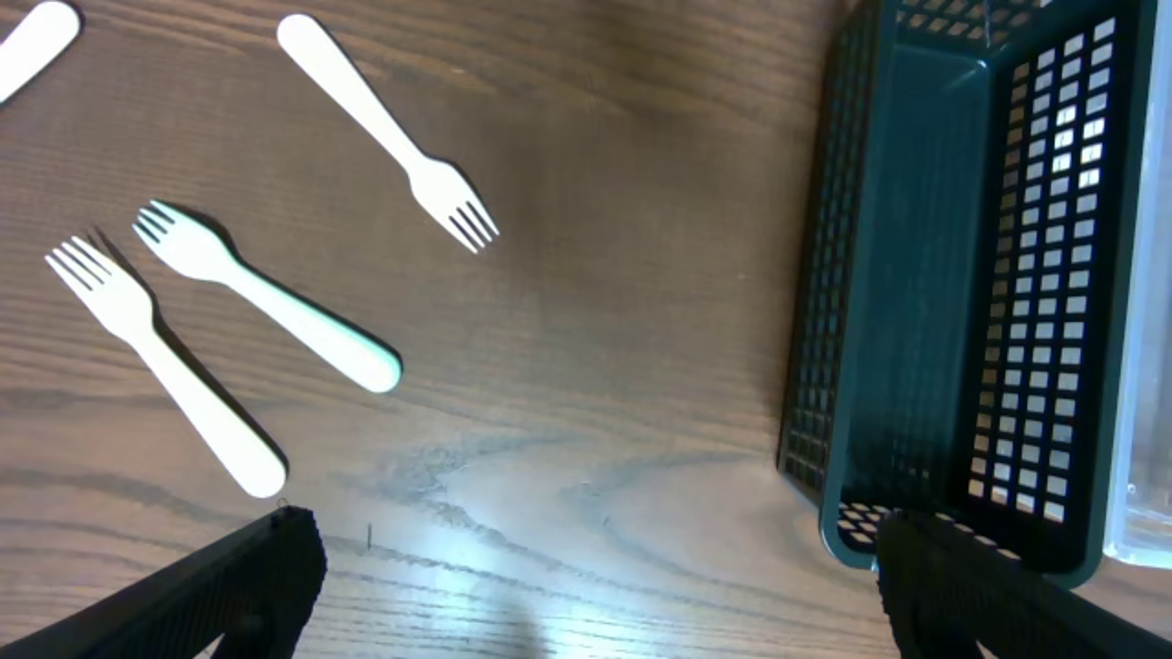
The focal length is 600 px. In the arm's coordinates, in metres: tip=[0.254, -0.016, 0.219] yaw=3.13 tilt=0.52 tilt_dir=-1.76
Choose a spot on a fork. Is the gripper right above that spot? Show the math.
Fork: pixel (116, 299)
Spot straight below the gripper: (545, 414)
Gap right in the image ~ -0.223 m
Gap up in the image ~ 0.057 m
Image right, in the arm's axes = (cos(yaw), sin(yaw)) = (cos(3.13), sin(3.13)) = (-1.000, 0.012)
Image up, in the arm's axes = (-sin(yaw), cos(yaw)) = (-0.012, -1.000)
Move = gap right * image right + gap up * image up = -0.223 * (-1.000, 0.012) + 0.057 * (-0.012, -1.000) = (0.222, -0.060) m
New position = tip + move = (0.254, -0.016) + (0.222, -0.060) = (0.476, -0.076) m
Length of the move = sqrt(0.222**2 + (-0.060)**2) = 0.230 m
Lined up (within 0.02 m)? 0.230 >= 0.02, so no
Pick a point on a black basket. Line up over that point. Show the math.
Black basket: pixel (954, 387)
Spot straight below the gripper: (545, 414)
Gap right in the image ~ 0.236 m
Gap up in the image ~ 0.018 m
Image right, in the arm's axes = (cos(yaw), sin(yaw)) = (cos(3.13), sin(3.13)) = (-1.000, 0.012)
Image up, in the arm's axes = (-sin(yaw), cos(yaw)) = (-0.012, -1.000)
Move = gap right * image right + gap up * image up = 0.236 * (-1.000, 0.012) + 0.018 * (-0.012, -1.000) = (-0.236, -0.015) m
New position = tip + move = (0.254, -0.016) + (-0.236, -0.015) = (0.018, -0.031) m
Length of the move = sqrt((-0.236)**2 + (-0.015)**2) = 0.236 m
Lined up before the move (within 0.02 m)? 0.236 >= 0.02, so no
